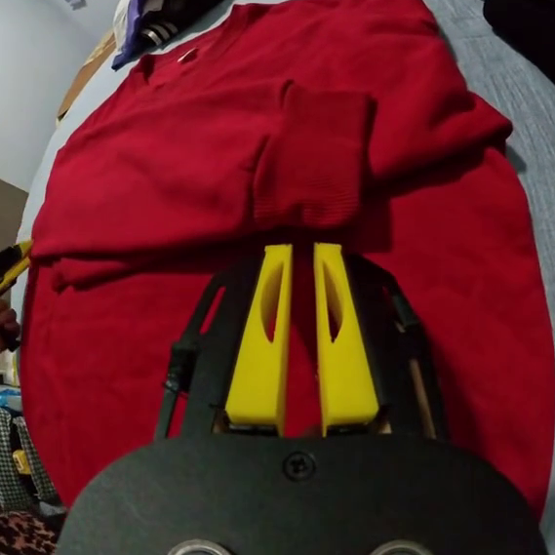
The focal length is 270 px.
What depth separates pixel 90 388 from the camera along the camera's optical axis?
0.216m

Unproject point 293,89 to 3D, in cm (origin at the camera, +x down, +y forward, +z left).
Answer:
(-12.4, 15.3, -0.8)

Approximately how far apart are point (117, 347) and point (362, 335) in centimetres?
21.0

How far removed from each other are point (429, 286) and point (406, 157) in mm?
69

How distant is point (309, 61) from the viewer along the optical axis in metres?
0.177

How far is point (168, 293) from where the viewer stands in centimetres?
19.0

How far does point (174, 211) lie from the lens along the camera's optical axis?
17.2 centimetres

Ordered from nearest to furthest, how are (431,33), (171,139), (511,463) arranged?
(511,463) → (431,33) → (171,139)

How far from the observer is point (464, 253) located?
11.7cm

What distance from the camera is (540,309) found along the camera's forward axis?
0.093 metres

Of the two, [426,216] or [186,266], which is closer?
[426,216]

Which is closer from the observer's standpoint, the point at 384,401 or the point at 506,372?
the point at 384,401

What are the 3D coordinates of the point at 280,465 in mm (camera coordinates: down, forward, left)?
(37, 47, 0)

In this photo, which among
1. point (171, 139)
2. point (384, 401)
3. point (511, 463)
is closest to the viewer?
point (384, 401)

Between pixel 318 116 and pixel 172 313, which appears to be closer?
pixel 318 116

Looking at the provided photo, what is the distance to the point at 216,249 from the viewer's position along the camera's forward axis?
0.582ft

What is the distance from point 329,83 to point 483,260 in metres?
0.158

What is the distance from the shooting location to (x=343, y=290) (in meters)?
0.092

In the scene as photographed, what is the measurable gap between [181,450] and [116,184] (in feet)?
0.809

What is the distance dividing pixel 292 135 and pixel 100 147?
0.267 m

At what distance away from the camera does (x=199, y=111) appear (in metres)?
0.201

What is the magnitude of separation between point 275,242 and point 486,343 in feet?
0.421

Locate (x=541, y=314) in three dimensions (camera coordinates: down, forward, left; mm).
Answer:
(21, 92, -128)
